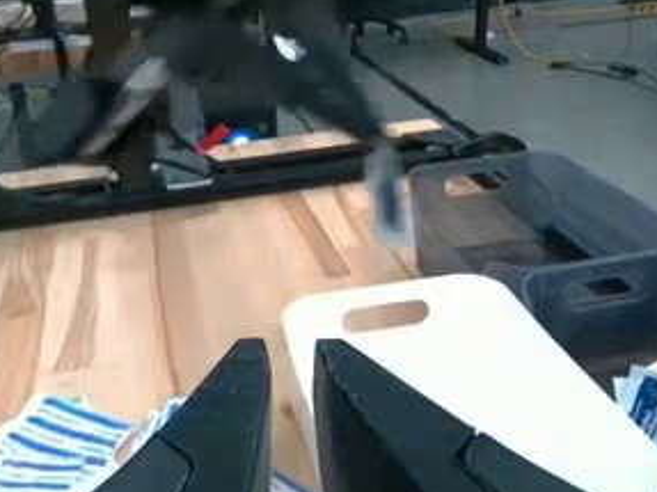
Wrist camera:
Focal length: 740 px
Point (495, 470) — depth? 7.0 cm
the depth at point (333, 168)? 85.2 cm
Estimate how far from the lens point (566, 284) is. 48.8 cm
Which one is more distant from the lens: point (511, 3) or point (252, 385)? point (511, 3)
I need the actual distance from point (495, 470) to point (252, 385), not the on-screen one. 3.0 cm
